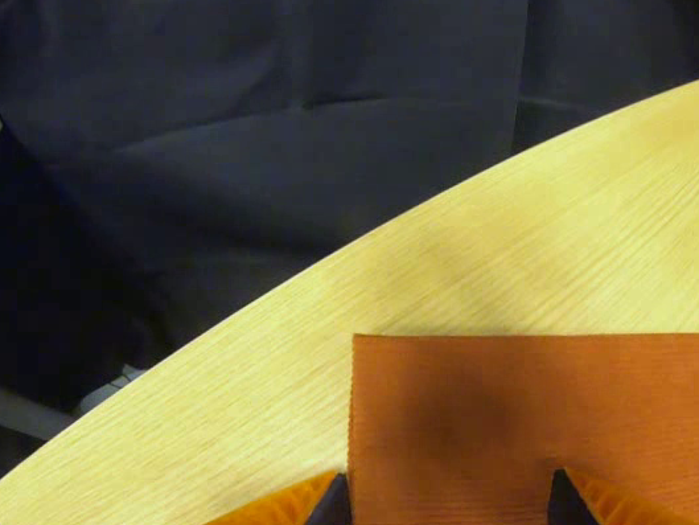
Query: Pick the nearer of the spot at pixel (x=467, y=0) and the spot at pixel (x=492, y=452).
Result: The spot at pixel (x=492, y=452).
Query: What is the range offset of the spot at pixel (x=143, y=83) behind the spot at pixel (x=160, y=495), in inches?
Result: 12.7 inches.
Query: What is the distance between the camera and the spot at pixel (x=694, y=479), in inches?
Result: 4.0 inches.
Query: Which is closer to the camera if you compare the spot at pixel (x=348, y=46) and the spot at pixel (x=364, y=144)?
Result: The spot at pixel (x=348, y=46).
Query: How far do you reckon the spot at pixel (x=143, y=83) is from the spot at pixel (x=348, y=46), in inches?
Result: 10.5 inches.
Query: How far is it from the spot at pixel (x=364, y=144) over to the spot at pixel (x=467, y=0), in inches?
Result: 10.1 inches.
